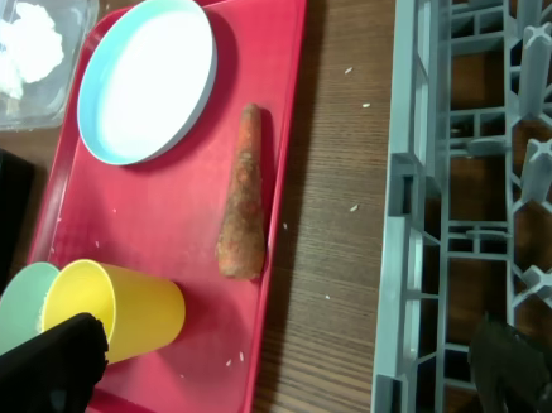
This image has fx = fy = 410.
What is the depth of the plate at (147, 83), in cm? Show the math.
Real size ≈ 18.4 cm
Opposite edges: (104, 161), (193, 0)
Apparent size = √((193 − 104)² + (161 − 0)²) = 184 px
Distance = focal length × real size / apparent size = 410 × 18.4 / 184 = 41.0 cm
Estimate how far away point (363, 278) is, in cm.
28.0
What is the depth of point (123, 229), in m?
0.398
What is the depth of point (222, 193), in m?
0.351
